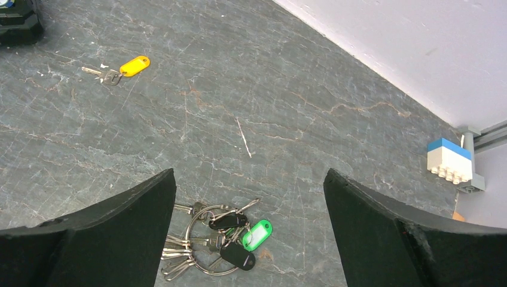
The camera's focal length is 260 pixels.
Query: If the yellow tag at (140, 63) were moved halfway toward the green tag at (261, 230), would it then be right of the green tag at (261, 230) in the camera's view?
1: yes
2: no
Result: 2: no
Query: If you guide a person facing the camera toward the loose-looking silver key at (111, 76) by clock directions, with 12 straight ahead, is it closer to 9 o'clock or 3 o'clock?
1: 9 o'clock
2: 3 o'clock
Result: 2: 3 o'clock
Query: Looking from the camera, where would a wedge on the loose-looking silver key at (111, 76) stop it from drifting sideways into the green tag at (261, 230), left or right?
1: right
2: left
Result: 1: right
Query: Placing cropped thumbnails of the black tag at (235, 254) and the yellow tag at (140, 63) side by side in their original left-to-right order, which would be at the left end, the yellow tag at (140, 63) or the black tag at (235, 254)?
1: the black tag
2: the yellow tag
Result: 2: the yellow tag
